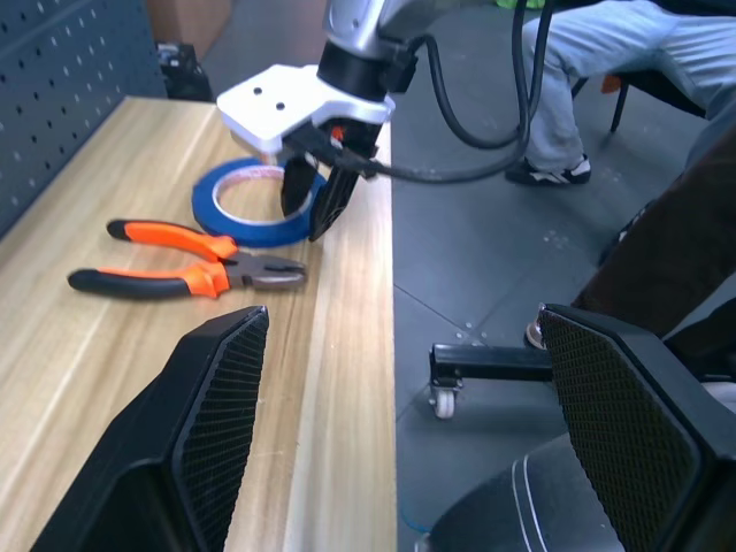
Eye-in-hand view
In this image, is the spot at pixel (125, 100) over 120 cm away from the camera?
No
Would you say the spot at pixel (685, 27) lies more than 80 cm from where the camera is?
Yes
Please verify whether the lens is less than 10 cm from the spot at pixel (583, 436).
Yes
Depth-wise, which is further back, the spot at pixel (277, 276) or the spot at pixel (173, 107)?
The spot at pixel (173, 107)
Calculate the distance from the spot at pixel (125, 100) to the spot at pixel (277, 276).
33.0 cm
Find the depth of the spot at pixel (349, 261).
34.2 cm
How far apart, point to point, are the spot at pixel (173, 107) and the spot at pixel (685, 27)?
115.0 cm
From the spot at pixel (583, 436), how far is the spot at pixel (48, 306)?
32.1 cm
